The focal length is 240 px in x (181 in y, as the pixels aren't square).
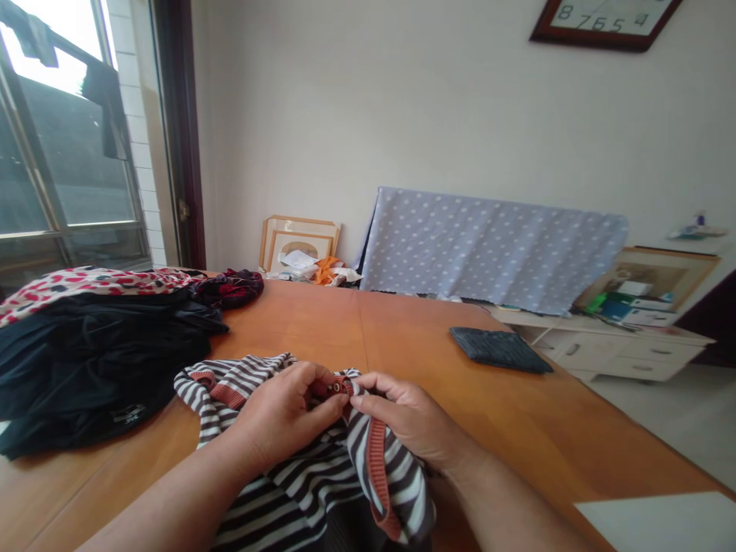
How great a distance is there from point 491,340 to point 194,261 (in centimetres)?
154.2

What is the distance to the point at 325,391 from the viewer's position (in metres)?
0.29

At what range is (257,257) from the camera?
153.4 cm

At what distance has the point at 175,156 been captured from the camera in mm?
1009

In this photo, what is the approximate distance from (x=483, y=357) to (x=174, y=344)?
1.972 ft

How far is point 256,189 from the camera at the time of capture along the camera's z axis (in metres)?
1.35

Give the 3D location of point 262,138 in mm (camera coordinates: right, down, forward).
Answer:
(-574, -970, 1260)

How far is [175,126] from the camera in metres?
0.95

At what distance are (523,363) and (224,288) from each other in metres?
0.72

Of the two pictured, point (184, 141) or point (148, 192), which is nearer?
point (184, 141)

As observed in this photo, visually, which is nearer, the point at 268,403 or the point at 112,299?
the point at 268,403

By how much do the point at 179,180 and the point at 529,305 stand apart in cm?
216.8

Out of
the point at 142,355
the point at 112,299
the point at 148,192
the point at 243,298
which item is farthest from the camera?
the point at 148,192

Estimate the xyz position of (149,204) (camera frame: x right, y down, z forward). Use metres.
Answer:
(-1.182, -0.512, 1.145)

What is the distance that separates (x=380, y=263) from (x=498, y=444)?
3.749ft

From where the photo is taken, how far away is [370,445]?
0.771ft

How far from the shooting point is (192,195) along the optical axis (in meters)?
1.14

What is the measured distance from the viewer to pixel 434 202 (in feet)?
4.36

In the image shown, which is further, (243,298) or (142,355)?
(243,298)

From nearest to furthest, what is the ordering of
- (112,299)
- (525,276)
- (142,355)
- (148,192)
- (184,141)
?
(142,355)
(112,299)
(184,141)
(148,192)
(525,276)

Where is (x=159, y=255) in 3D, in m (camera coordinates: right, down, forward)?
(-1.228, -0.159, 1.241)

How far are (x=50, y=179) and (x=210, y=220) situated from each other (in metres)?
1.65

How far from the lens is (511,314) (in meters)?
1.73
